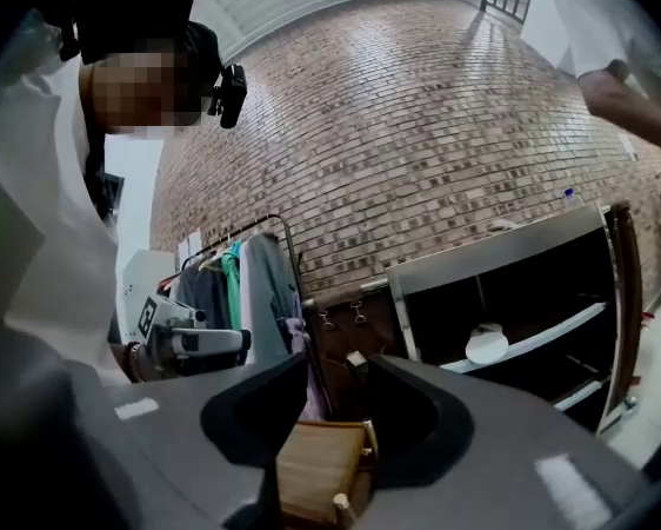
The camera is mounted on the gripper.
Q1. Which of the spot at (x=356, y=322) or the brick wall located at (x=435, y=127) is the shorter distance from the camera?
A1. the spot at (x=356, y=322)

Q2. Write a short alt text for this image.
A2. Gripper's view of a clothes rack and shelving unit by a brick wall.

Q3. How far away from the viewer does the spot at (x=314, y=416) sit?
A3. approx. 52.8 cm

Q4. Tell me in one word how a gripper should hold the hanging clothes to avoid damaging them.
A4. Gently

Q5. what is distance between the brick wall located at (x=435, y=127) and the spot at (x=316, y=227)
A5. approx. 100.0 cm

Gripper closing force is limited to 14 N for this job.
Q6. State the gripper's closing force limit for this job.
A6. The closing force limit is 14 N.

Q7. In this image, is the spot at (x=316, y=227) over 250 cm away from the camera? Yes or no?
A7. no

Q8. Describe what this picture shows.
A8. A wide-angle view past dark gripper jaws shows a room with a brick wall, a rack of hanging clothes, a dark open-shelved unit and parts of two people in white tops.

